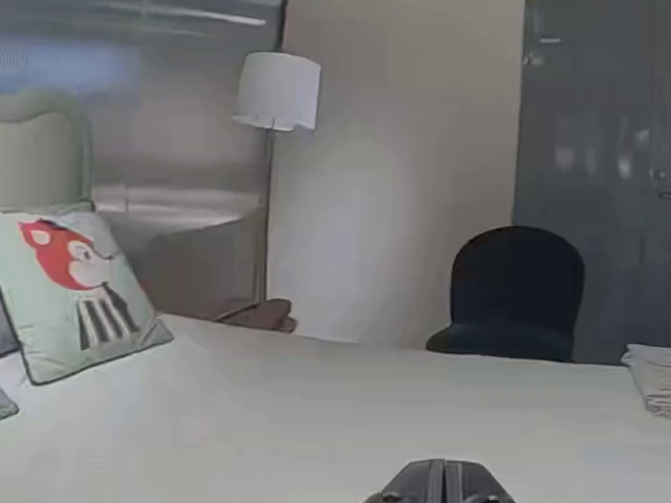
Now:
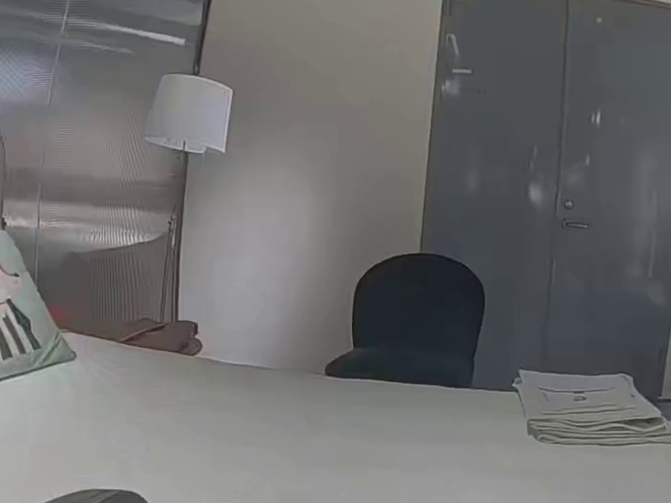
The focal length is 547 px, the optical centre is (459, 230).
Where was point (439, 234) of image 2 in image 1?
[531, 207]
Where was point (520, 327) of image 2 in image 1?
[613, 301]
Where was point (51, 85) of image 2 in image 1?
[133, 70]
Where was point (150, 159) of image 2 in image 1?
[237, 139]
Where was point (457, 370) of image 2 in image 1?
[558, 345]
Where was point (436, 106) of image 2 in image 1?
[524, 78]
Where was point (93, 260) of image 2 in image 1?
[182, 241]
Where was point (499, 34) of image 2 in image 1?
[585, 3]
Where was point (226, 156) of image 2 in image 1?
[314, 133]
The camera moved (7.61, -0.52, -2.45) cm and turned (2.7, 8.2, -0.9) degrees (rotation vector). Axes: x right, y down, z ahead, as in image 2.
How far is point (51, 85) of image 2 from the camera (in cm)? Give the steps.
In image 1: (133, 70)
Lens distortion: too large to triangulate
Estimated depth ≈ 162.7 cm
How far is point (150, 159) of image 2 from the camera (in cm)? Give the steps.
In image 1: (237, 139)
Lens distortion: too large to triangulate
Estimated depth ≈ 243.7 cm
